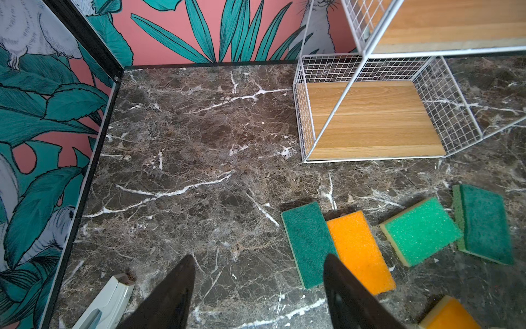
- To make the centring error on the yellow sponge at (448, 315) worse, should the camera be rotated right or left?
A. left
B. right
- A. left
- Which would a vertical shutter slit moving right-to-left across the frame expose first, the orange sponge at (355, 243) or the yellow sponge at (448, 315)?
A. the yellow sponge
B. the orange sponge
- A. the yellow sponge
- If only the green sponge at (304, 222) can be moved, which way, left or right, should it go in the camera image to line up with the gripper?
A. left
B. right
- A. left
